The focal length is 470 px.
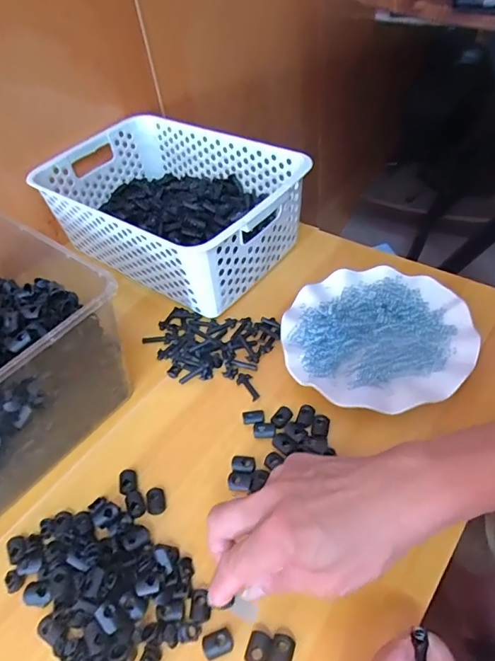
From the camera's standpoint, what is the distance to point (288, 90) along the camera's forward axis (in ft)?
4.255

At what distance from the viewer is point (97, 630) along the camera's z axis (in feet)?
1.061

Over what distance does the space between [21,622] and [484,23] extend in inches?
26.99

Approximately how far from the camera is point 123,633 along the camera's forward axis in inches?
12.78

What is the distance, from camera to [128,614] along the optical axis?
33.6cm

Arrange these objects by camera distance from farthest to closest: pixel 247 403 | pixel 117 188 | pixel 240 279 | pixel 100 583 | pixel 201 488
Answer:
pixel 117 188, pixel 240 279, pixel 247 403, pixel 201 488, pixel 100 583

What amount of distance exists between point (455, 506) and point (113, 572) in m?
0.242

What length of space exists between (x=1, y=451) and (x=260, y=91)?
1.272 metres

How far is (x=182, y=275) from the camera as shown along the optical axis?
0.497m

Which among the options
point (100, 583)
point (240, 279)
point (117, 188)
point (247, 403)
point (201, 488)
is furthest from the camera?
point (117, 188)

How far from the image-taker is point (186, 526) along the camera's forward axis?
385 mm

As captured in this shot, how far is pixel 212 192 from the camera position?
1.986 feet

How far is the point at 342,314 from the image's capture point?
0.477 m

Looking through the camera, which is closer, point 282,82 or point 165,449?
point 165,449

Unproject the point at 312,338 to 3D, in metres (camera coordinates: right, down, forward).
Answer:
(0.064, 0.008, 0.464)

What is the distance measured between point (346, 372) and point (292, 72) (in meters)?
1.031

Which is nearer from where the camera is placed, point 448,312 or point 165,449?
point 165,449

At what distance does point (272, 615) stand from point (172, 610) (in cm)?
7.1

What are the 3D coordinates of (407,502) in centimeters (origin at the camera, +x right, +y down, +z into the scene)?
(9.4, 10.1, 27.7)

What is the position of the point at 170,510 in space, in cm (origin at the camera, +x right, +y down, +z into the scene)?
(-6.5, 15.1, 39.6)

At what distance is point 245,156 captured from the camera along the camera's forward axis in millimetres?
588

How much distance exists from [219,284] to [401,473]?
279mm

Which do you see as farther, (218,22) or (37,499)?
(218,22)
